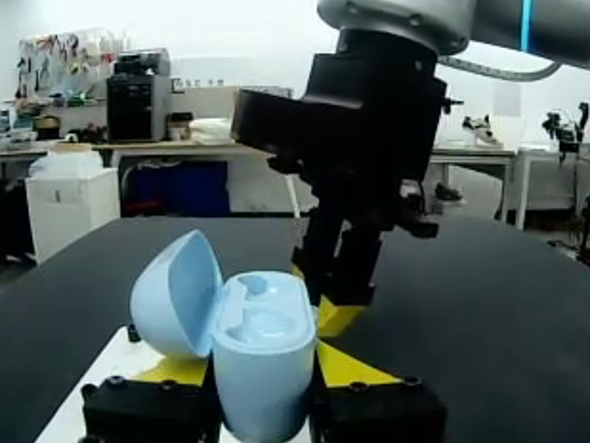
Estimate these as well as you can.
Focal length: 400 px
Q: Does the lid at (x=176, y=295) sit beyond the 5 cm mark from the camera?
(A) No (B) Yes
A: B
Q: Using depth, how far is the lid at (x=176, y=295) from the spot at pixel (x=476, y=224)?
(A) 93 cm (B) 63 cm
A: B
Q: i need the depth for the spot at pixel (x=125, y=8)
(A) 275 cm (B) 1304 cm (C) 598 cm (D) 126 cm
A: A
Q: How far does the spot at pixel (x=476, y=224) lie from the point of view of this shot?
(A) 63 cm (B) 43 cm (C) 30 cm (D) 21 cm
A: A
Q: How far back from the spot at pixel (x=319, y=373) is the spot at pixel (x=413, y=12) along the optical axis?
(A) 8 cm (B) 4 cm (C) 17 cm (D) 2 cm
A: A
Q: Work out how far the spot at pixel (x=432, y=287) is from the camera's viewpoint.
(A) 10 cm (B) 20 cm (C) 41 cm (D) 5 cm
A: C
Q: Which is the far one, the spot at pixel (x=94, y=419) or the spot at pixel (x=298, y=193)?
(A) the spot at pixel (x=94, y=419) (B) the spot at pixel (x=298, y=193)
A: B
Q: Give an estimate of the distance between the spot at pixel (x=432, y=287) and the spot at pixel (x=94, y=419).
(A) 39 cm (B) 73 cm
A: A
